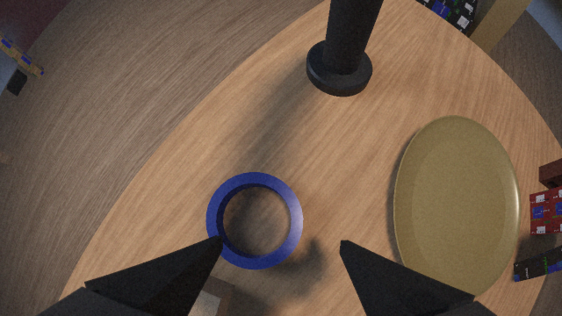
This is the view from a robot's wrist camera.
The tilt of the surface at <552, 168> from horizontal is 90°.
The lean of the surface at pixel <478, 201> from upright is 90°.
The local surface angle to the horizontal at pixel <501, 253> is 21°.
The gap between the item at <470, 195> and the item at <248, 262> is 9.8 centimetres.
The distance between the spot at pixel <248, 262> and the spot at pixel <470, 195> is 29.1 centimetres.
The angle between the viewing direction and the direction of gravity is 16°.
